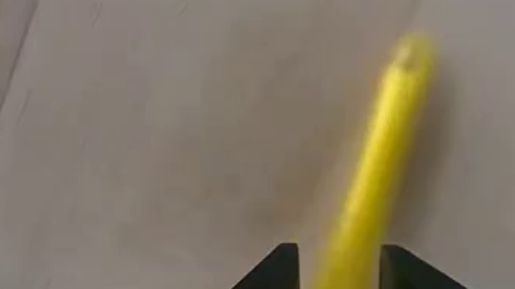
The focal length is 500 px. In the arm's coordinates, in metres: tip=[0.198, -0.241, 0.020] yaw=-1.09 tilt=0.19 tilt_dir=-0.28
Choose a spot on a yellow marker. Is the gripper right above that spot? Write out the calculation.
Yellow marker: pixel (367, 181)
Going straight down, the gripper lands at: (332, 245)
Error right in the image ≈ 0.009 m
Error up in the image ≈ 0.017 m
Image right, in the arm's axes = (cos(yaw), sin(yaw)) = (cos(-1.09), sin(-1.09)) = (0.462, -0.887)
Image up, in the arm's axes = (-sin(yaw), cos(yaw)) = (0.887, 0.462)
Move = error right × image right + error up × image up = 0.009 × (0.462, -0.887) + 0.017 × (0.887, 0.462) = (0.019, 0.000) m
Target = tip + move = (0.198, -0.241) + (0.019, 0.000) = (0.217, -0.241) m
Distance to move = √(0.019² + 0.000²) = 0.019 m
Lined up (within 0.02 m)? 0.019 < 0.02, so yes
